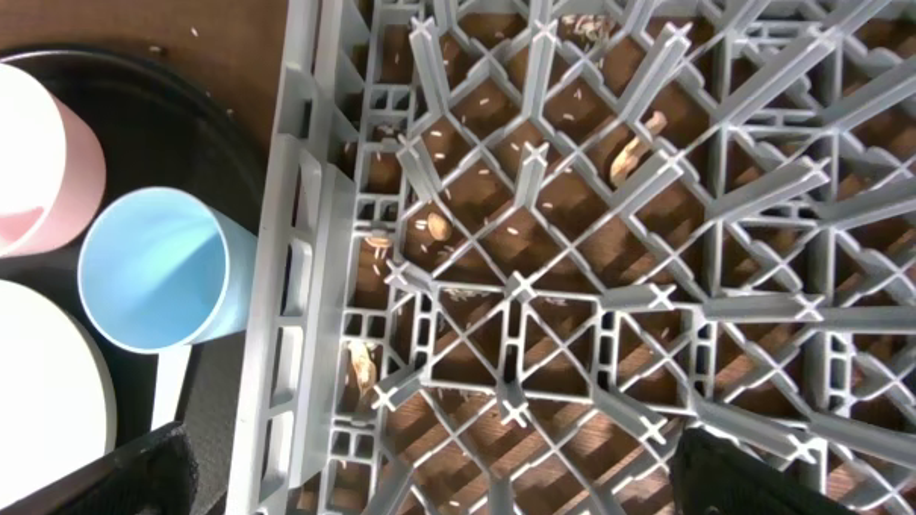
What lateral offset separates the cup at <167, 258> from the gripper's fingertips? Tell me briefly.
147 mm left or so.
Camera-to-cup at <167, 258> range? Tell me briefly.
274 mm from the camera.
